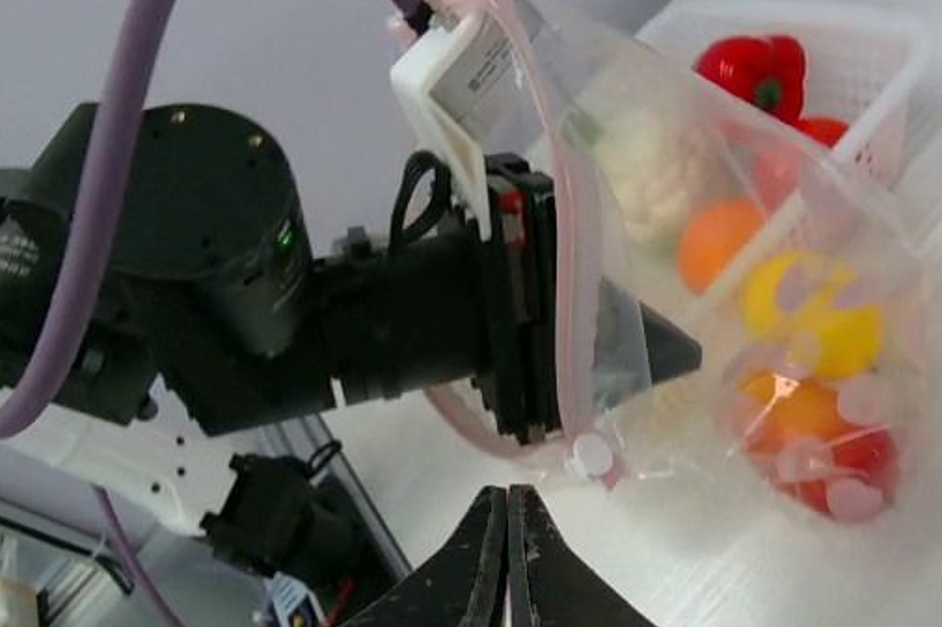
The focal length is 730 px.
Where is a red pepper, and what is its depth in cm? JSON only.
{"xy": [760, 71], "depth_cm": 49.0}
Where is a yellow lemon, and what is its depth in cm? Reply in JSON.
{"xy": [807, 300], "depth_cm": 39.7}
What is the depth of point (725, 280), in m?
0.419
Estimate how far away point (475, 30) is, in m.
0.216
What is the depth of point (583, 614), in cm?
8.5
